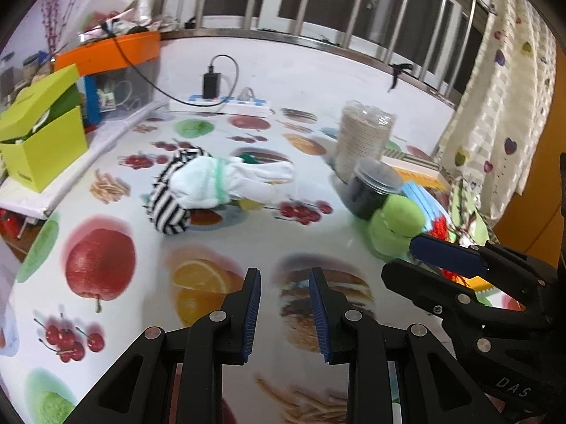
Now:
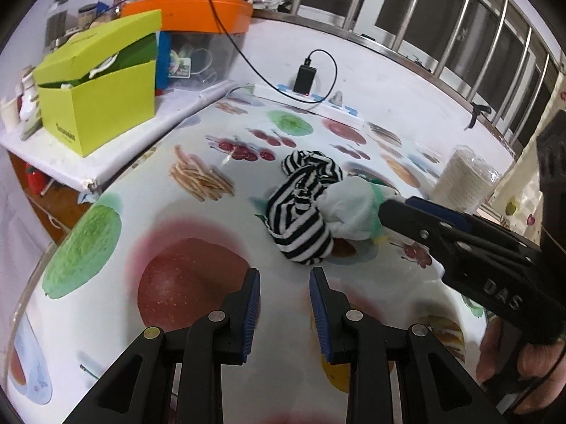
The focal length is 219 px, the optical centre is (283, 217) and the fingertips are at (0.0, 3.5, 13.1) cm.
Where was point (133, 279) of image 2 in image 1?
[63, 260]
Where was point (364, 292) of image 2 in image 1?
[229, 252]
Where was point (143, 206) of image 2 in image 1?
[72, 215]
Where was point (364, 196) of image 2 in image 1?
[201, 170]
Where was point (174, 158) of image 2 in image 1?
[93, 179]
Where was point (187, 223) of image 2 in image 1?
[96, 220]
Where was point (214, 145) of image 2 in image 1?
[122, 162]
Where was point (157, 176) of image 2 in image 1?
[82, 193]
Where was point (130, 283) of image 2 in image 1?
[62, 262]
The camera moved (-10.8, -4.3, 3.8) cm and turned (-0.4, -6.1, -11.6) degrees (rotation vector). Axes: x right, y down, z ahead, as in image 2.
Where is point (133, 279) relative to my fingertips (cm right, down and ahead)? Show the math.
In image 1: (63, 260)
Lens distortion: too large to triangulate
Estimated depth ≈ 11.6 cm
Right of the camera ≈ -9.9 cm
Down from the camera ≈ 4.1 cm
Offset = (right, down, depth) - fingertips = (-9.9, 4.1, 11.6) - (0.0, 3.5, 13.1) = (-9.9, 0.6, -1.5) cm
Is that point where the fingertips would close? no
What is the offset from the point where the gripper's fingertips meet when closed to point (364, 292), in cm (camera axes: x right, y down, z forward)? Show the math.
In image 1: (229, 252)
Lens distortion: too large to triangulate
Estimated depth ≈ 16.8 cm
Right of the camera ≈ 6.9 cm
Down from the camera ≈ 6.3 cm
Offset = (right, down, depth) - fingertips = (6.9, 6.3, 16.8) - (0.0, 3.5, 13.1) = (6.9, 2.8, 3.7) cm
Is that point where the fingertips would close? no
